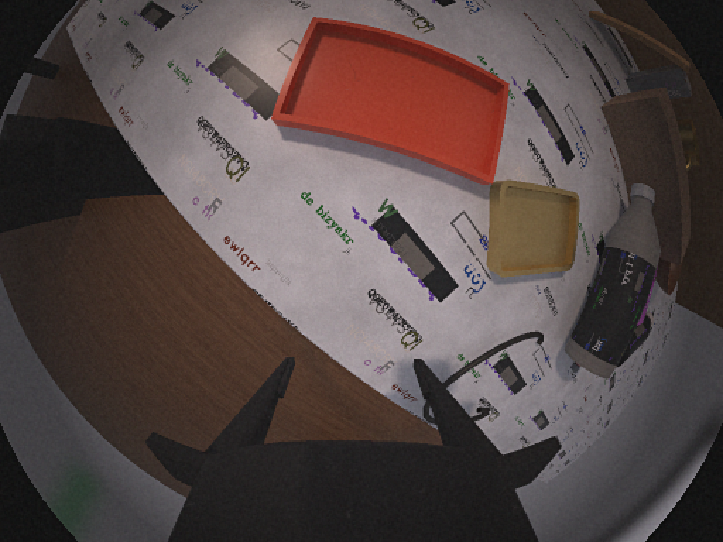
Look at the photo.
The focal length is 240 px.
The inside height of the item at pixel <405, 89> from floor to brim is 0.009 m.
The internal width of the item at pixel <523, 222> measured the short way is 0.056 m.
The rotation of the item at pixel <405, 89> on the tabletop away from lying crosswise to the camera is 15°.
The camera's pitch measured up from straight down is 17°.
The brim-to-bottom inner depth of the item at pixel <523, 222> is 0.008 m.
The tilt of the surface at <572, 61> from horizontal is 0°.
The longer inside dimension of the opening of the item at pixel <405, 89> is 0.124 m.
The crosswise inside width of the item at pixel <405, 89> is 0.069 m.
